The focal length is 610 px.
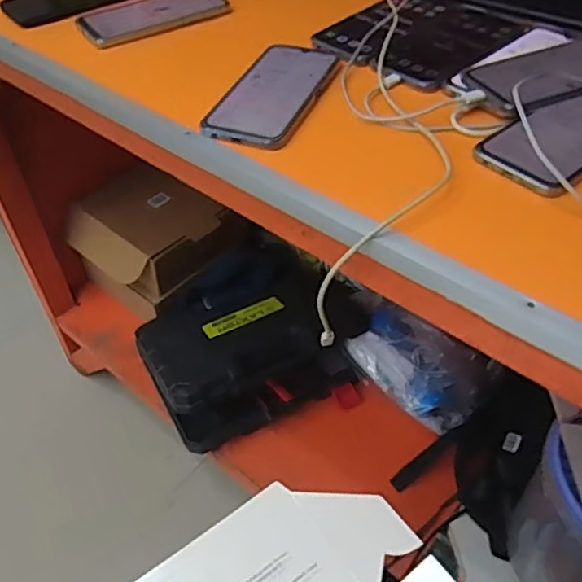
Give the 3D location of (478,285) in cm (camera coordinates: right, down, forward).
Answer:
(12.6, -0.4, 41.0)

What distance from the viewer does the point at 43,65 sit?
0.649 meters

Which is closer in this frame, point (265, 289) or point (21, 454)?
point (265, 289)

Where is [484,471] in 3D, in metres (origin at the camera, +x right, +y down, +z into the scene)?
(0.301, 0.281, 0.952)

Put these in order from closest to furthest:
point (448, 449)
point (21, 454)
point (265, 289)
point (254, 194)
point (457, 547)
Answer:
point (254, 194) → point (457, 547) → point (448, 449) → point (265, 289) → point (21, 454)

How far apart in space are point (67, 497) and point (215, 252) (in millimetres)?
574

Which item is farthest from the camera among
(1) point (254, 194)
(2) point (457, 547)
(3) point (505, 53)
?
(2) point (457, 547)

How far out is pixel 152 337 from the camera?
109.1 cm

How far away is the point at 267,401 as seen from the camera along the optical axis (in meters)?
1.063

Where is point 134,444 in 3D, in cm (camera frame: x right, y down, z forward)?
(-31.7, 31.0, 122.3)

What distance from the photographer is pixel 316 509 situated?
500 millimetres

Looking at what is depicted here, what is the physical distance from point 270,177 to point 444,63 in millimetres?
233

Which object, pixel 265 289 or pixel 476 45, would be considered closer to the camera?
pixel 476 45

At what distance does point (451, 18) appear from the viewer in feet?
2.178

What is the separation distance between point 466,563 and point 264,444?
36.3cm

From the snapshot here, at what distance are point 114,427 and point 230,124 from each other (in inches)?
34.90

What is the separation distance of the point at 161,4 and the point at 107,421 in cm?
85.5

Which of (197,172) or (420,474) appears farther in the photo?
(420,474)

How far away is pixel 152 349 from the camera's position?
1069 mm

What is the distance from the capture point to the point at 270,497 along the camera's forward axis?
506 millimetres

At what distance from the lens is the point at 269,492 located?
50.8 centimetres

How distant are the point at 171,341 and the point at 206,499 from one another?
0.318 m

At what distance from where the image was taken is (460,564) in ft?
2.864
